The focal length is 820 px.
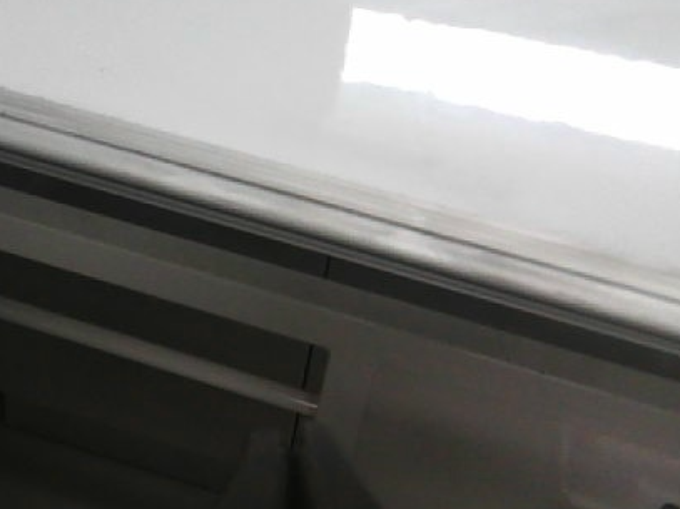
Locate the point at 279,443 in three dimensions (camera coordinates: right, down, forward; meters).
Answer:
(-0.008, 0.025, 0.106)

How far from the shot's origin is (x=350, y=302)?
10.80 inches

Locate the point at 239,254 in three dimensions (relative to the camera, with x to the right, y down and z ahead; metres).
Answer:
(-0.033, 0.000, 0.269)

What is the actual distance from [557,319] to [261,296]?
0.101m

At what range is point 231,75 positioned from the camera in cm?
26.4

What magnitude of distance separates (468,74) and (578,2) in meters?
0.041

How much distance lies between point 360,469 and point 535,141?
0.181m

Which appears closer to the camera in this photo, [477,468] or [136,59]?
[136,59]

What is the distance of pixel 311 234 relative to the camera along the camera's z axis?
0.249 m

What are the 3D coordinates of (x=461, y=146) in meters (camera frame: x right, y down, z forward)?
(0.037, -0.033, 0.255)

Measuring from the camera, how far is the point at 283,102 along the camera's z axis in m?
0.261

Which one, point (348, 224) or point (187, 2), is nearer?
point (348, 224)

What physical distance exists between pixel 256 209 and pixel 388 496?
0.603 ft

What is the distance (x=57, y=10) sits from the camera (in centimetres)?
27.1

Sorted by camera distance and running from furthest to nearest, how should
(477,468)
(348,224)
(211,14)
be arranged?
(477,468)
(211,14)
(348,224)

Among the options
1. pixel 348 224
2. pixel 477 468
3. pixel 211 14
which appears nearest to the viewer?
pixel 348 224

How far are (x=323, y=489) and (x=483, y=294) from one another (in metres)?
0.158

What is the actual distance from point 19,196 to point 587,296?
0.190m

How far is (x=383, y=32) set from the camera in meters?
0.264

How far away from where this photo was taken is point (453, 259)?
243mm

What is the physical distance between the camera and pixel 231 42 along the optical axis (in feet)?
0.873

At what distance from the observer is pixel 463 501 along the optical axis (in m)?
0.369
